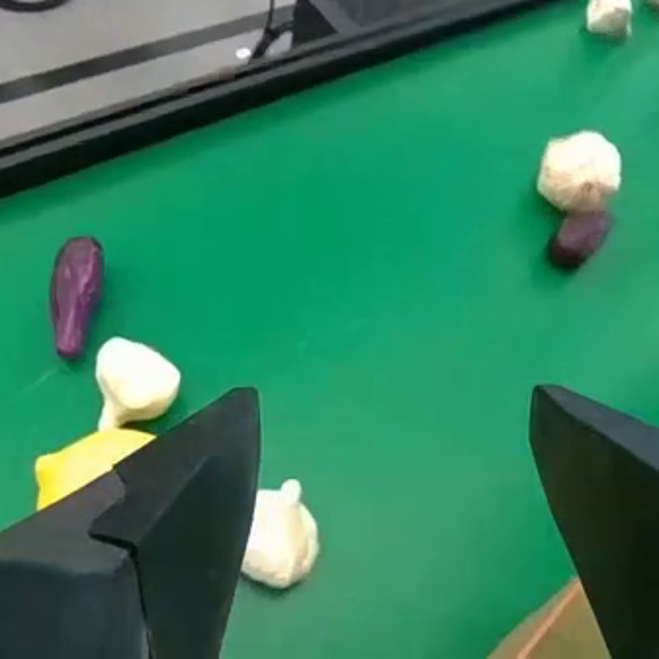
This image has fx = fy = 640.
What's the forward offset of the purple vegetable from the fingertips along the tool axis, in centimetres? Format: JSON
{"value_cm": 17}
right of the claw: the purple vegetable? Format: JSON
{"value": false}
